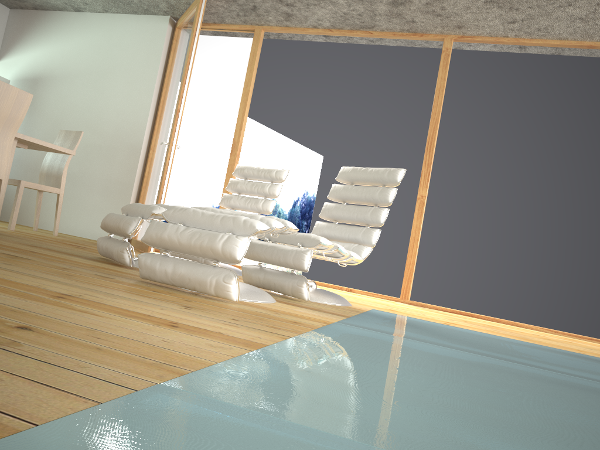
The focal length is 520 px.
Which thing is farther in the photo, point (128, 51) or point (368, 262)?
point (128, 51)

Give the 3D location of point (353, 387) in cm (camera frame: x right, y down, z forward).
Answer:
(12, 41, 120)

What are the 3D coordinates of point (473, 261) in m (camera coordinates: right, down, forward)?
(1.47, 0.44, 4.42)

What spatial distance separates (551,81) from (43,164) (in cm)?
469

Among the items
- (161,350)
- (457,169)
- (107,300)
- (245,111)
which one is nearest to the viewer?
(161,350)

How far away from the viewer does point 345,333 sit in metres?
2.04

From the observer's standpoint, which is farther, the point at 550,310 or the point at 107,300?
the point at 550,310

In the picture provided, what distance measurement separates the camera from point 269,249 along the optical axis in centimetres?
309

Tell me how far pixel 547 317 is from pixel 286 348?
135 inches

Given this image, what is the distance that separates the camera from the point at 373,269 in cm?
465

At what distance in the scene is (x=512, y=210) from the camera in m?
4.38

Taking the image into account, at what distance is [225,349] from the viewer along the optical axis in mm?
1344

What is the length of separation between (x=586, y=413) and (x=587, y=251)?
10.5ft

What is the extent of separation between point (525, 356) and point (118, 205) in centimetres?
421

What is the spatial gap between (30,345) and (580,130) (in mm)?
4446

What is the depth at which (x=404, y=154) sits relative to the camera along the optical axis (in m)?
4.71

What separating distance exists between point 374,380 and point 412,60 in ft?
13.2

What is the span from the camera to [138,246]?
16.2ft

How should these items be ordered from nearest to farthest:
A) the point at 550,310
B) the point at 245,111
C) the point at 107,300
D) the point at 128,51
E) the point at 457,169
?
1. the point at 107,300
2. the point at 550,310
3. the point at 457,169
4. the point at 245,111
5. the point at 128,51

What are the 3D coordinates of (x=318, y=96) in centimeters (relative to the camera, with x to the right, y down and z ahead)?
(18, -109, 502)

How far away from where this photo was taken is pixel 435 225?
179 inches

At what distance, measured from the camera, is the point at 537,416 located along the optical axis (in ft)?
4.08
